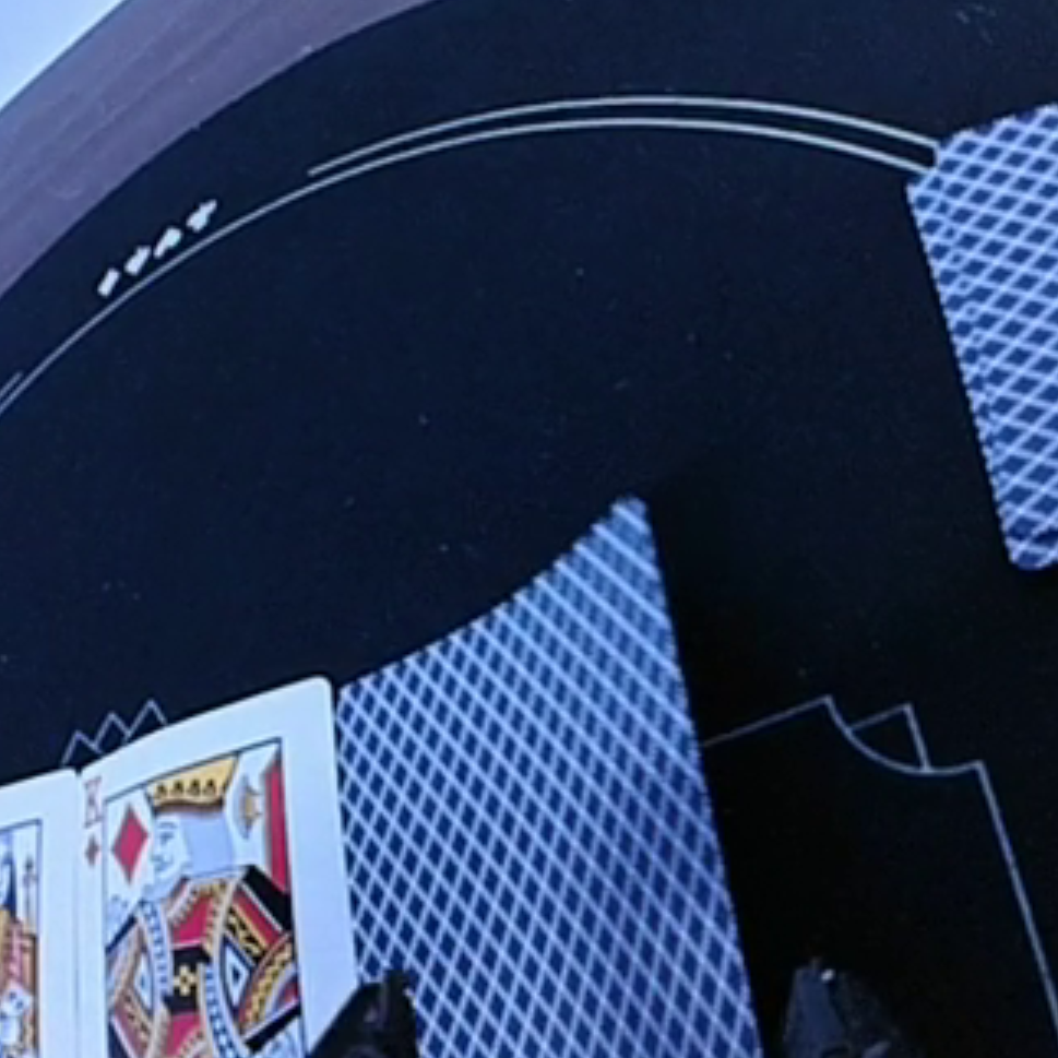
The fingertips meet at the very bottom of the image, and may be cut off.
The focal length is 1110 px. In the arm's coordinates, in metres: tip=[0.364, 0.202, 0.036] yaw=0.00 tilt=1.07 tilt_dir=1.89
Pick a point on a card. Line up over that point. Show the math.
Card: pixel (214, 886)
Going straight down, the gripper lands at: (689, 1034)
Gap right in the image ≈ -0.078 m
Gap up in the image ≈ 0.021 m
Image right, in the arm's axes = (cos(yaw), sin(yaw)) = (cos(0.00), sin(0.00)) = (1.000, 0.000)
Image up, in the arm's axes = (-sin(yaw), cos(yaw)) = (0.000, 1.000)
Move = gap right × image right + gap up × image up = -0.078 × (1.000, 0.000) + 0.021 × (0.000, 1.000) = (-0.078, 0.021) m
Target = tip + move = (0.364, 0.202) + (-0.078, 0.021) = (0.286, 0.223) m
Distance to move = √((-0.078)² + 0.021²) = 0.081 m
Already lined up (within 0.02 m)? 0.081 ≥ 0.02, so no
